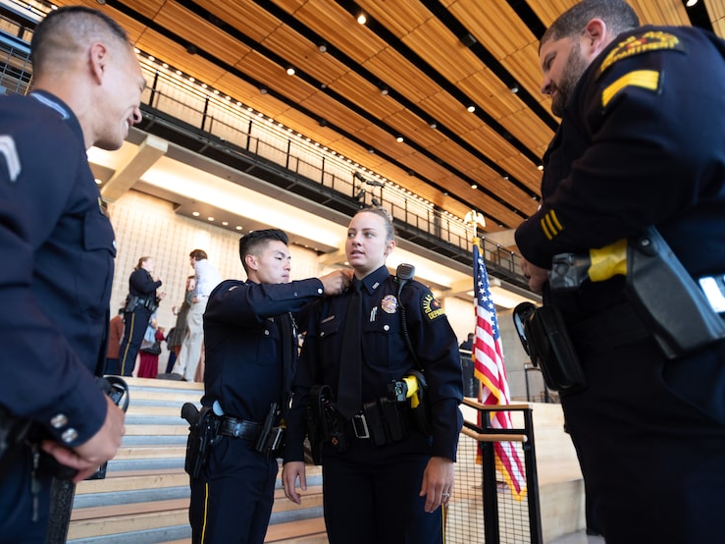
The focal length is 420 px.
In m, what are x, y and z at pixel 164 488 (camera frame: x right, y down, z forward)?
(-1.52, 1.66, 3.16)

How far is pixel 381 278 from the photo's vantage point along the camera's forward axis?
2107mm

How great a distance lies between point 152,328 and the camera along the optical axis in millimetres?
6798

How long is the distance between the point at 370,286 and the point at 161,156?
8277mm

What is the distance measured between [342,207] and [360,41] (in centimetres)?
419

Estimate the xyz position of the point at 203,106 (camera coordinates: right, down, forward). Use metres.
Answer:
(-3.86, -4.01, 10.04)

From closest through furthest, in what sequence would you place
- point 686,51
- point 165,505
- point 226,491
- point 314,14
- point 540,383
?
point 686,51, point 226,491, point 165,505, point 314,14, point 540,383

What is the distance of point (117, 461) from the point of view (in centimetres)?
332

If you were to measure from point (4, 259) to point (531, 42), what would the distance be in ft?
31.2

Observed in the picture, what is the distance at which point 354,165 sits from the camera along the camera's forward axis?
12.9 m

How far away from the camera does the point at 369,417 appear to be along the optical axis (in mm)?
1724

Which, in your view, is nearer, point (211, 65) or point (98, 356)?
point (98, 356)

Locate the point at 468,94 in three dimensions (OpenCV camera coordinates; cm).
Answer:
(241, -405, 971)

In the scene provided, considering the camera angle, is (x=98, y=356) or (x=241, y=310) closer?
(x=98, y=356)

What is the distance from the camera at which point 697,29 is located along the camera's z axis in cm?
100

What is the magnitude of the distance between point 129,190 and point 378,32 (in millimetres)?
6983

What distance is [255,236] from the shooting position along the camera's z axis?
235 cm

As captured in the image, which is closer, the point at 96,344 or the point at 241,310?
the point at 96,344

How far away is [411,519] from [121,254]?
405 inches

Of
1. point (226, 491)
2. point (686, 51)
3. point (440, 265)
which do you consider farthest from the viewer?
point (440, 265)

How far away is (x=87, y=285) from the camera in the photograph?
878 millimetres

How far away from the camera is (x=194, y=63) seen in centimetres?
910

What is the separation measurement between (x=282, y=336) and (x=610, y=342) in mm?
1554
